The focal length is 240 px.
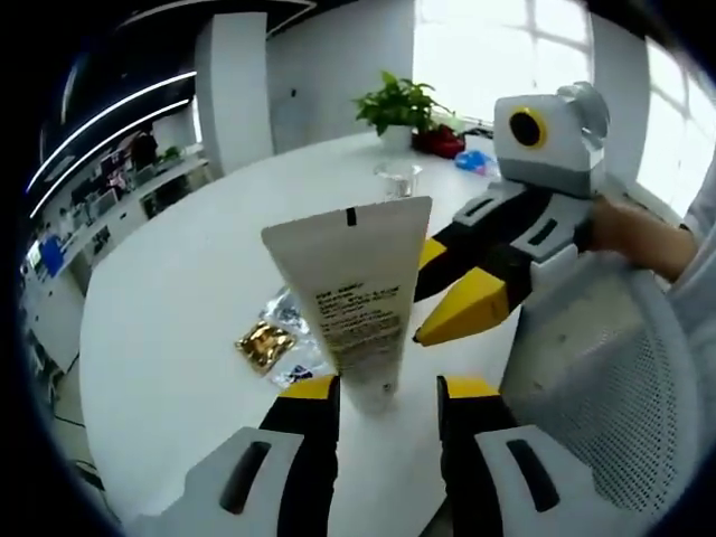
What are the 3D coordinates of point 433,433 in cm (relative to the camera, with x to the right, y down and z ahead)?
(4.6, 14.1, 17.5)

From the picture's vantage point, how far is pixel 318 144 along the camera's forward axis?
3.866ft

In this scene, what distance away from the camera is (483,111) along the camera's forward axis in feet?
5.342

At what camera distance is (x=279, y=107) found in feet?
8.031

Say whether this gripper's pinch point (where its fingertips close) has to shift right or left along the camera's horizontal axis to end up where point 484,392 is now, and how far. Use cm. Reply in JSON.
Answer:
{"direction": "right", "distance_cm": 4.5}

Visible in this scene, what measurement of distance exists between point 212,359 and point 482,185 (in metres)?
0.767

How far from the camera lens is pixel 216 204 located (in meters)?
0.580

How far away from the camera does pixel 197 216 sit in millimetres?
527

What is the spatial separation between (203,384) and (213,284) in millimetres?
179

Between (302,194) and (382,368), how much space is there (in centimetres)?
55.6

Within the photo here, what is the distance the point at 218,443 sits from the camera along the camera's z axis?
14.7cm

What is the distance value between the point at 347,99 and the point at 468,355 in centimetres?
282.6

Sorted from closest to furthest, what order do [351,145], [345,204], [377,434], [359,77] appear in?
[377,434], [345,204], [351,145], [359,77]

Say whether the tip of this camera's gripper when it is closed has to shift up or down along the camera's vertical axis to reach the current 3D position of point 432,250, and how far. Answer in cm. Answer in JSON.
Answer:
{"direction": "up", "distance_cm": 6.6}

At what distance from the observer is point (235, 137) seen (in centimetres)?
189.9

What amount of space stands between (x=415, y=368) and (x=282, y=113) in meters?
3.560

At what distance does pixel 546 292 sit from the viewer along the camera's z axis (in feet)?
0.847

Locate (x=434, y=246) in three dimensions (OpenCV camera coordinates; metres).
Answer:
(0.032, -0.018, 0.141)

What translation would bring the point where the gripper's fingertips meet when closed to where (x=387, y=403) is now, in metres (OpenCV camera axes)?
(0.007, 0.062, 0.064)

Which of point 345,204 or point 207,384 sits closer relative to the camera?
point 207,384

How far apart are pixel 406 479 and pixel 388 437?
0.143ft

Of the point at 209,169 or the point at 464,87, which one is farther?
the point at 209,169

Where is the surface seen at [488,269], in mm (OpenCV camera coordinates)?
(52, -3, 108)

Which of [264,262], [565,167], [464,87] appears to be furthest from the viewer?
[464,87]

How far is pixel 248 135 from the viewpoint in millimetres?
2040

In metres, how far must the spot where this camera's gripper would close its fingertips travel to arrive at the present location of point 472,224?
0.103

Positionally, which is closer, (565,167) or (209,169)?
(565,167)
